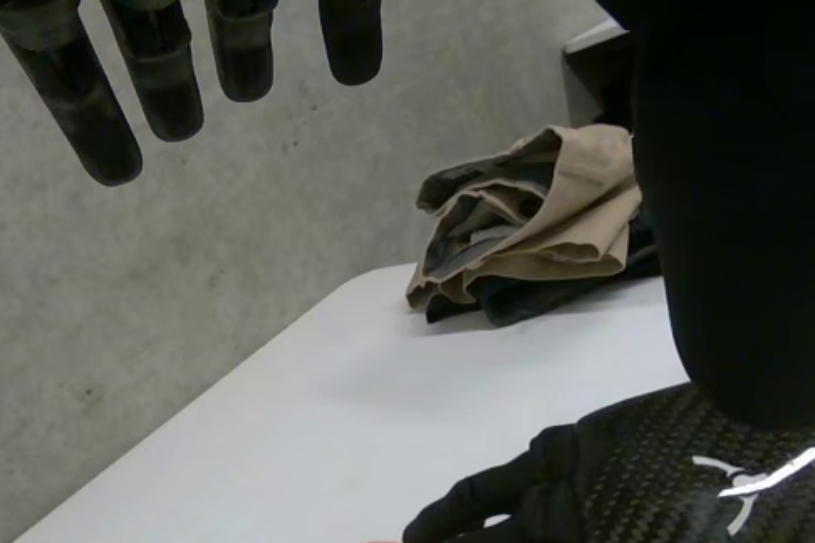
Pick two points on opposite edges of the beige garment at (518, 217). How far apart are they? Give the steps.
Physical size ≈ 11.1 cm
Edge pixels: (506, 154), (531, 278)
Size in the image = √((531 − 506)² + (278 − 154)²) = 126 px
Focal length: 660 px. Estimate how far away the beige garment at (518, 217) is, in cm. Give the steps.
Depth = focal length × physical size / size in the image = 660 × 11.1 / 126 = 58.1 cm
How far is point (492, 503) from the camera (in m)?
0.239
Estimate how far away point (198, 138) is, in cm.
80.7
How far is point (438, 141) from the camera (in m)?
1.195
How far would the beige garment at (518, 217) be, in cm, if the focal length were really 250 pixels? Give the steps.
Depth = focal length × physical size / size in the image = 250 × 11.1 / 126 = 22.0 cm
